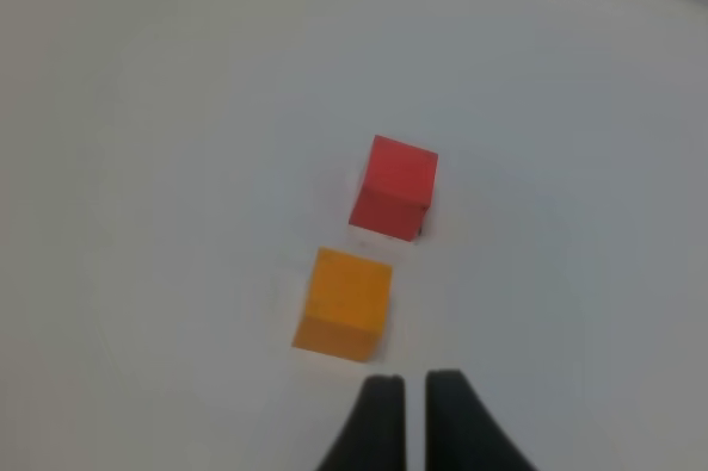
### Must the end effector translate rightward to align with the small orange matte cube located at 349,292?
No.

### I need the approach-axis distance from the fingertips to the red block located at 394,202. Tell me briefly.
About 0.279 m.

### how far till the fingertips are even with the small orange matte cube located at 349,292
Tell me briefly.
Something like 0.218 m.

